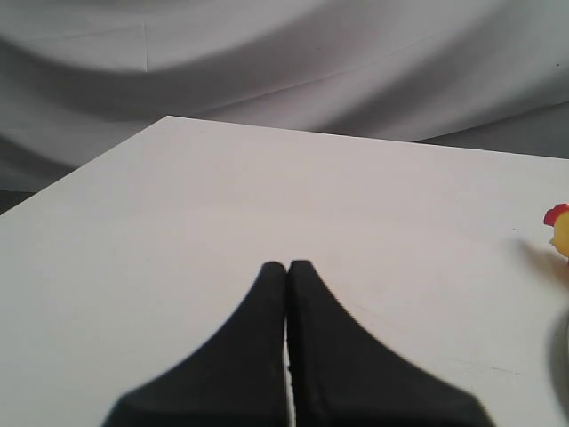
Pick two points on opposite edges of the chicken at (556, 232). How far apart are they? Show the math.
Actual size ≈ 4.2 cm
Edges: (556, 205), (556, 249)
Apparent size = 249 - 205 = 44 px
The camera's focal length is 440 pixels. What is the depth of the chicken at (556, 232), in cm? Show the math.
Distance = focal length * actual size / apparent size = 440 * 4.2 / 44 = 42.0 cm
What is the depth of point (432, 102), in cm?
88.6
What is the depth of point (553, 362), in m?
0.332
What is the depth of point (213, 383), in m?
0.060
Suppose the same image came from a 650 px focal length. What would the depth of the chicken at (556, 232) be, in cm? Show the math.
Distance = focal length * actual size / apparent size = 650 * 4.2 / 44 = 62.0 cm
